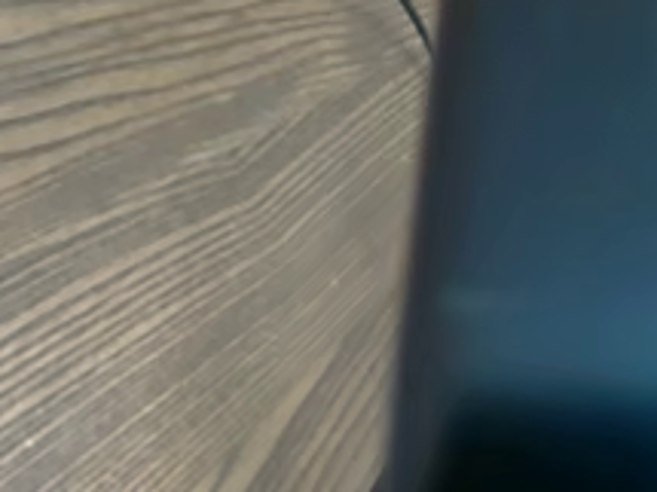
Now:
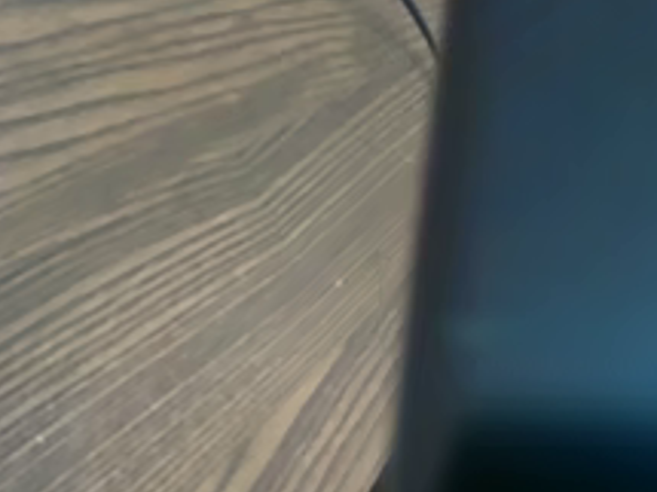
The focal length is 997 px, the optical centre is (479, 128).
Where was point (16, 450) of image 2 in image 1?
[5, 455]
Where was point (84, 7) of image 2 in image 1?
[73, 6]
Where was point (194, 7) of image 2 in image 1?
[185, 6]
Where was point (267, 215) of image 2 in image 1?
[260, 215]
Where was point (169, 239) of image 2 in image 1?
[161, 240]
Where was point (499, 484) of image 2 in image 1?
on the gripper
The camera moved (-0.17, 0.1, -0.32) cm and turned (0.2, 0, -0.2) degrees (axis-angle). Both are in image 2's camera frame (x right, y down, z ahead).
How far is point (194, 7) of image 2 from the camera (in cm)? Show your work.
In image 1: (185, 6)
Lens distortion: small
Corrected for the turn = (185, 6) rotated by (-0.2, 0, 0.2) degrees = (186, 9)
Parallax in x = 186 - 194 = -8 px, too small to triangulate
Depth by eye ≈ 37.3 cm
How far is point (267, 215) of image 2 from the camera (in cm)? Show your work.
In image 1: (260, 215)
Lens distortion: small
Corrected for the turn = (260, 215) rotated by (-0.2, 0, 0.2) degrees = (260, 218)
Parallax in x = 260 - 267 = -7 px, too small to triangulate
Depth by eye ≈ 38.4 cm
